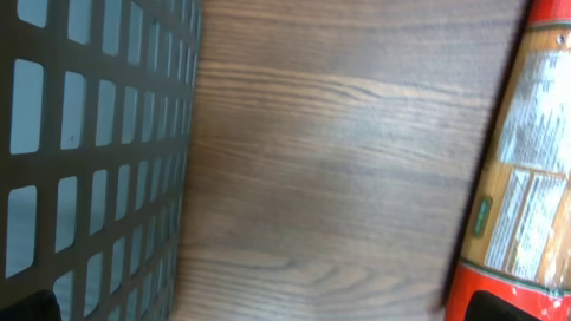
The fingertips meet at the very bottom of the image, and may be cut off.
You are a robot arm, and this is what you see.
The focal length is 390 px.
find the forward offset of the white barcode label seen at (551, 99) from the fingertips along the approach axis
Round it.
19 cm
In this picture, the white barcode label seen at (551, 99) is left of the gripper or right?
right
